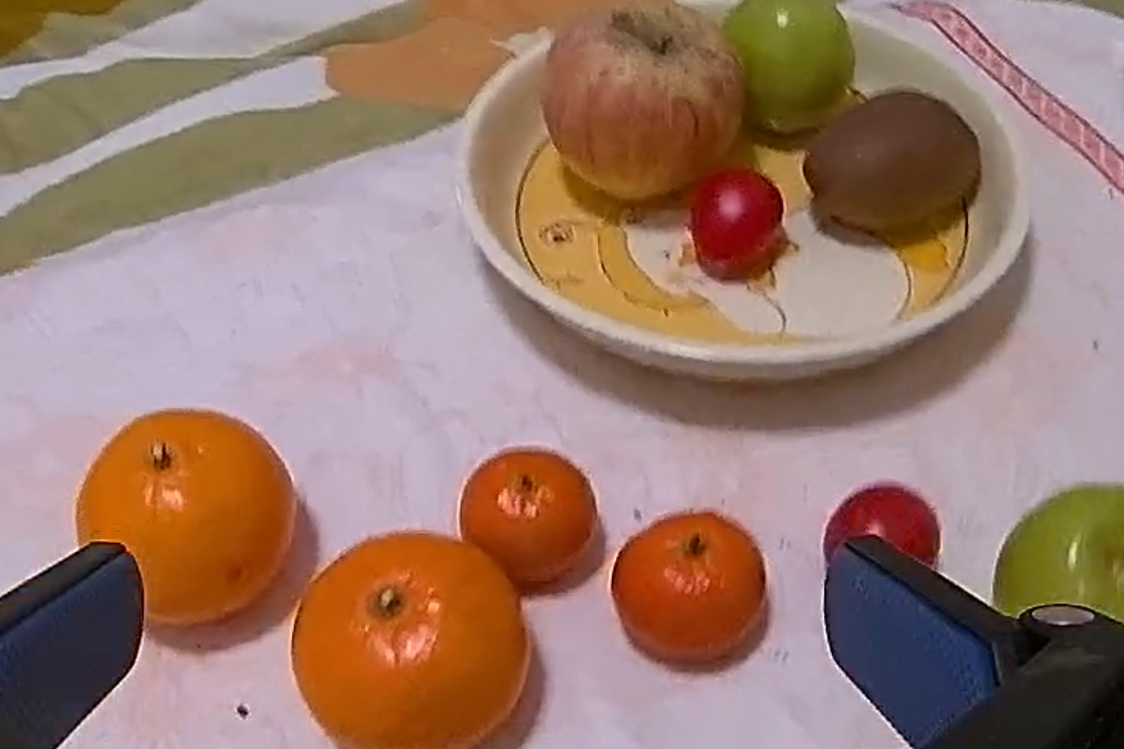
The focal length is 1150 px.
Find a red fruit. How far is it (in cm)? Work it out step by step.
Pixel: (736, 210)
Edges: (690, 224), (783, 224)
Size in the image = 783 - 690 = 93 px
True size ≈ 3.1 cm
Distance from the camera = focal length · true size / size in the image = 1150 · 3.1 / 93 = 38.3 cm
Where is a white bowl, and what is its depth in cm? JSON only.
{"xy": [506, 127], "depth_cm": 41.7}
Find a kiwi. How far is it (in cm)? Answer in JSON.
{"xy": [898, 155], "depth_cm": 36.2}
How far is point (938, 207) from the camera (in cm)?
36.7
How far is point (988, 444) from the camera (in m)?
0.32
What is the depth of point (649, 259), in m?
0.39
